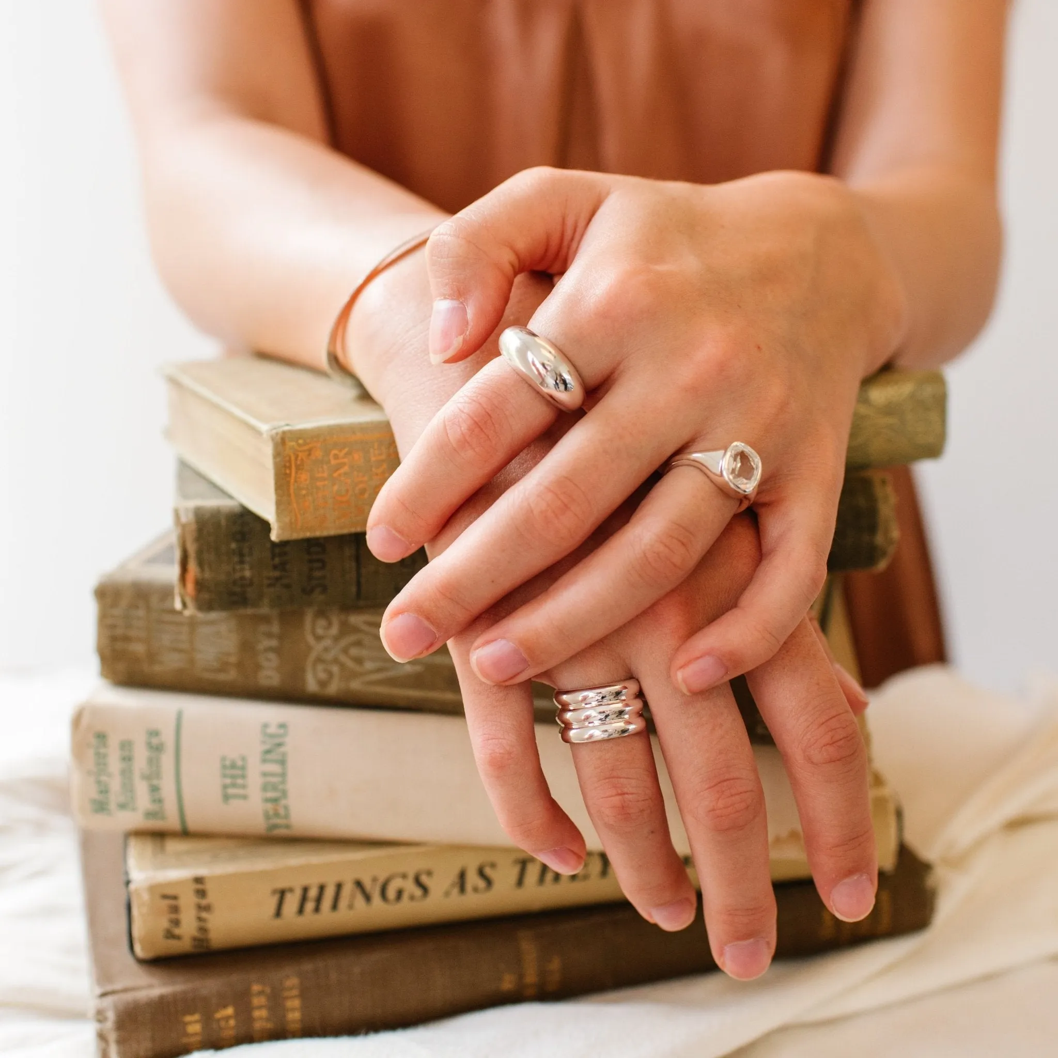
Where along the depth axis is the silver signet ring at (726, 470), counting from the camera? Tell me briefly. Estimated at 378mm.
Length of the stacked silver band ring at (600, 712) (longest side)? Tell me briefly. 19mm end to end.
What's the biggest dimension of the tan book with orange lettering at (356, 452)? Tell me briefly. My estimate is 195mm.
